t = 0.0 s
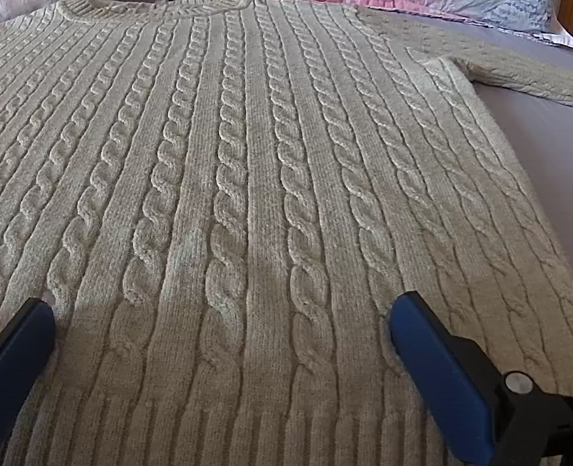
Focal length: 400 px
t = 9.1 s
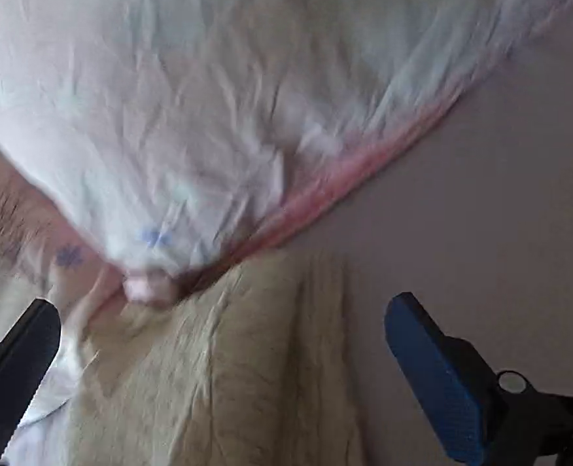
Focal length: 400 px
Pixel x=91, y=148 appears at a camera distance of 18.9 cm.
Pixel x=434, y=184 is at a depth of 18.3 cm.
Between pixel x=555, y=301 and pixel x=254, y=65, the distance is 14.8 cm.
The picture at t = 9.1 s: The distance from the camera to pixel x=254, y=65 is 15.5 cm.
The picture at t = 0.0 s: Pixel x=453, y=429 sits 7.6 cm from the camera.
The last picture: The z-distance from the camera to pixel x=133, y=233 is 24.1 cm.
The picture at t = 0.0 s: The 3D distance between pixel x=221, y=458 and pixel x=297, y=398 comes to 2.6 cm.
